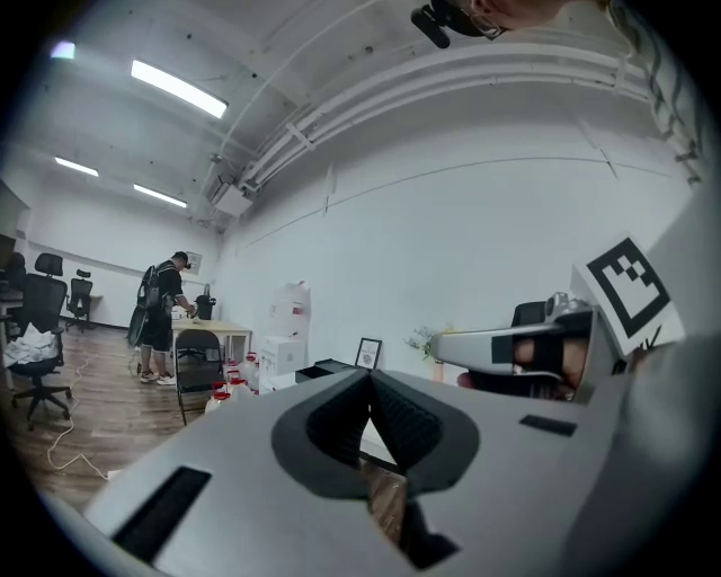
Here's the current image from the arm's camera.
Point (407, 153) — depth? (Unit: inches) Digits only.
48.1
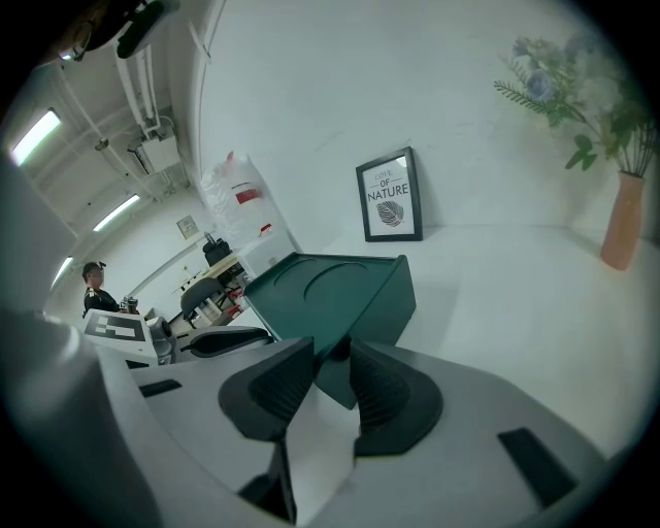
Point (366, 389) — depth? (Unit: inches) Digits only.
3.1
